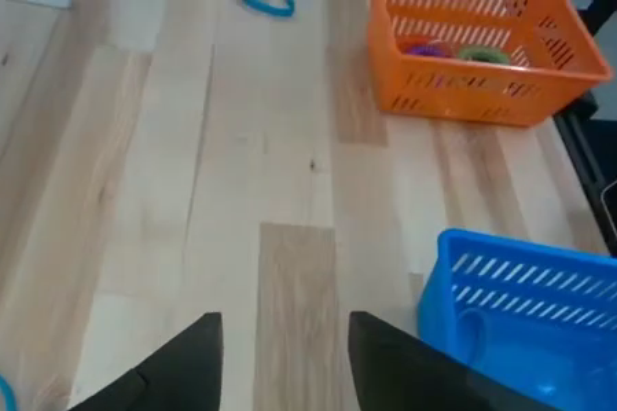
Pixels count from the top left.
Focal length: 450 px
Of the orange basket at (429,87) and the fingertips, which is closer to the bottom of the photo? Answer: The fingertips.
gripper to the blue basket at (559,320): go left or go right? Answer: Right.
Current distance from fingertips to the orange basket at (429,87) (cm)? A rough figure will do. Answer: ~26 cm.
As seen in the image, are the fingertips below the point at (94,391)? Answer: No.
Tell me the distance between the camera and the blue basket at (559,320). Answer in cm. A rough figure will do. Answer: ~25 cm.
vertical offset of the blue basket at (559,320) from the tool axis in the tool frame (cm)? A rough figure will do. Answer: Down by 7 cm.
